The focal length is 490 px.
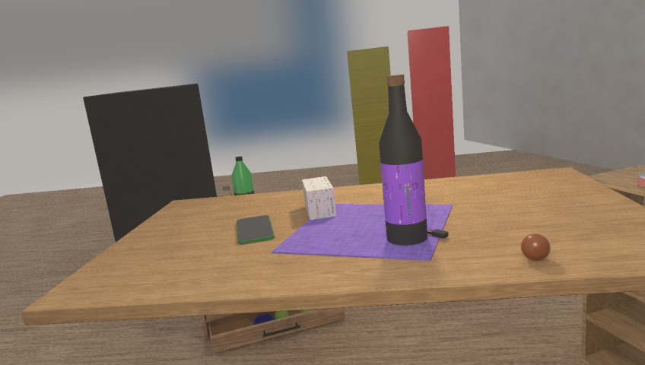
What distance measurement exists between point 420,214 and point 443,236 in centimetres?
6.5

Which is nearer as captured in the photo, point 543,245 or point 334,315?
point 543,245

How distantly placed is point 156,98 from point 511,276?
96.59 inches

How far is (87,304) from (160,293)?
0.117 meters

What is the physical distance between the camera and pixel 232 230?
1.086 m

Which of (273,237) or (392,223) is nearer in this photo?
(392,223)

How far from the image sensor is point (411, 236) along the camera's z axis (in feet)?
2.869

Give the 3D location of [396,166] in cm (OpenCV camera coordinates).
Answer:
(12.9, -2.7, 84.6)

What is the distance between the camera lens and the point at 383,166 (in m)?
0.866

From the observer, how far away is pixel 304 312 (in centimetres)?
214.7

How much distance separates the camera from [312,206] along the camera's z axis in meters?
1.077

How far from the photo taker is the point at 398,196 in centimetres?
85.9

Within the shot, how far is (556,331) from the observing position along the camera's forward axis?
77.19 inches

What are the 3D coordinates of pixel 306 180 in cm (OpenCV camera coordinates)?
(-3.7, -0.5, 116.7)

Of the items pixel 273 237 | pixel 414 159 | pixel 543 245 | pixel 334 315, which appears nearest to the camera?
pixel 543 245

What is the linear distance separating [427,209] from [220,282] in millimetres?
485

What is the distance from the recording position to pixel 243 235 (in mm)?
1017

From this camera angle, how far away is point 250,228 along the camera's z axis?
1056mm

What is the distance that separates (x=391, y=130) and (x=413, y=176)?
0.291 ft

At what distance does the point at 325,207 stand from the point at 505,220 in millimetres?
375

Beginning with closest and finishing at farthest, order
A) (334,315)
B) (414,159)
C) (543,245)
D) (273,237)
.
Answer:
(543,245)
(414,159)
(273,237)
(334,315)

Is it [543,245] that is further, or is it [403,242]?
[403,242]

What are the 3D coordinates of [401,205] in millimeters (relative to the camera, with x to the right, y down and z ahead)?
(141, 41, 862)
